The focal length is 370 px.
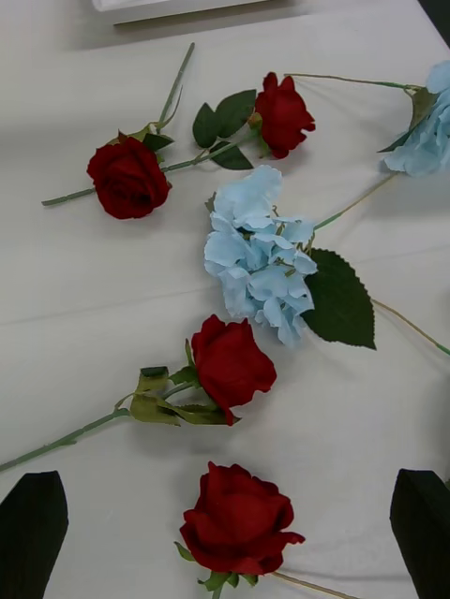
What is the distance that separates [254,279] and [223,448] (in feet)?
0.52

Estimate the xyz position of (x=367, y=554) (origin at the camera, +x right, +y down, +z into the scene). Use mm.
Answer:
(119, 206, 295)

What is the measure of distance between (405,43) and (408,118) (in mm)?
157

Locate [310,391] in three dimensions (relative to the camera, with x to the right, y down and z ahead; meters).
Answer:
(0.086, 0.086, 0.349)

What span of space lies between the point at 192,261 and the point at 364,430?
24.1 cm

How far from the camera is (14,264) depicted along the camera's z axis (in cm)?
41.8

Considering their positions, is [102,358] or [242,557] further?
[102,358]

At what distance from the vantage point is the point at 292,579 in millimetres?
290

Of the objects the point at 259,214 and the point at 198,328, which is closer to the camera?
the point at 259,214

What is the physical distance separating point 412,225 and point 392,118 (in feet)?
0.56

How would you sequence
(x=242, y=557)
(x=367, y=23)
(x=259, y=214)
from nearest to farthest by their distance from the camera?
(x=242, y=557) < (x=259, y=214) < (x=367, y=23)

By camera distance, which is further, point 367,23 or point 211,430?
point 367,23

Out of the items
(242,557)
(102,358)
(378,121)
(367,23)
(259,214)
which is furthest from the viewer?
(367,23)

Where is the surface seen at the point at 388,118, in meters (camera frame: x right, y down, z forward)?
(0.223, -0.242, 0.484)

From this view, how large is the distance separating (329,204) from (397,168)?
92mm

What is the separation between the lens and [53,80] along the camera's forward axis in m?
0.54

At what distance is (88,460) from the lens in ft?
1.09

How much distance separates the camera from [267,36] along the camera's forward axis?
0.56m

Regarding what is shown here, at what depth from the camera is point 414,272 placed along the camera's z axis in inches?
15.47

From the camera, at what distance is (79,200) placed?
0.45 meters

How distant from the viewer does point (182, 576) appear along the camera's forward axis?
29.5cm

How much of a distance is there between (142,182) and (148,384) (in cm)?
20.8

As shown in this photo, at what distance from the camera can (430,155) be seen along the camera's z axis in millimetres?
406
